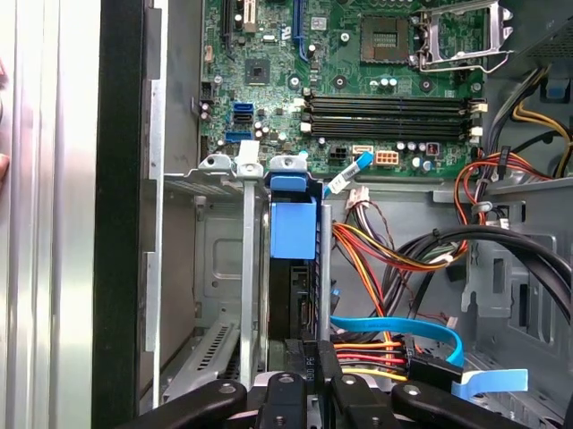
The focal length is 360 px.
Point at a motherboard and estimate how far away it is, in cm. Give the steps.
Position in the image: (317, 79)
Edge pixels: (201, 89), (481, 89)
Size in the image = 481 - 201 = 280 px
Actual size ~ 24.0 cm
Depth = focal length * actual size / size in the image = 360 * 24.0 / 280 = 30.9 cm
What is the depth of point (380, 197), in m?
0.32
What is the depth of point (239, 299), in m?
0.32
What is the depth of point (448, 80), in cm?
30.6
